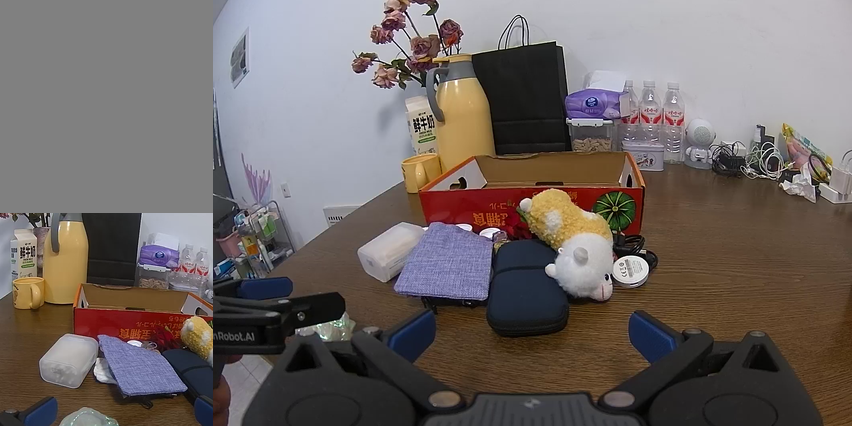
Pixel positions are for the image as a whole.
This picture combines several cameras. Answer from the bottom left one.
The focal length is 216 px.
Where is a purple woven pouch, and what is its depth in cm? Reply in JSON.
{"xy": [142, 368], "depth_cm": 29.9}
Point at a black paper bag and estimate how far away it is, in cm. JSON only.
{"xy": [112, 244], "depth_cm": 69.0}
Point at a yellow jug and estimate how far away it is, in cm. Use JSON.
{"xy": [66, 259], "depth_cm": 56.1}
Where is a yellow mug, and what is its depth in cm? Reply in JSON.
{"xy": [28, 293], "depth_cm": 53.7}
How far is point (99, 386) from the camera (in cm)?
30.5
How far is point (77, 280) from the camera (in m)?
0.612
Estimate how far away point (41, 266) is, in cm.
67.5
